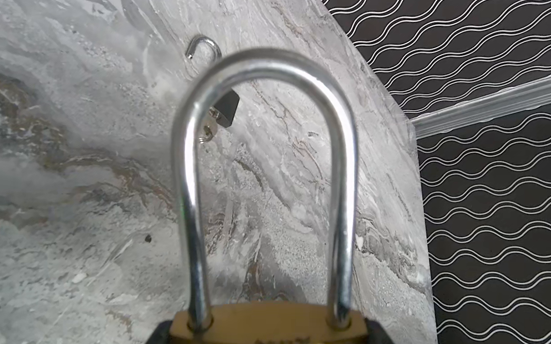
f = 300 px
1. What distance is there between the spot at (400, 26) and the spot at (193, 238) in inches?
22.2
2. does the spot at (27, 16) sit closer to the lens than the spot at (548, 66) does
Yes
3. Now find how far the spot at (548, 66) is from the spot at (453, 101). Use inches.
6.4
4. Give me the depth of the spot at (22, 265). Use inches.
5.4
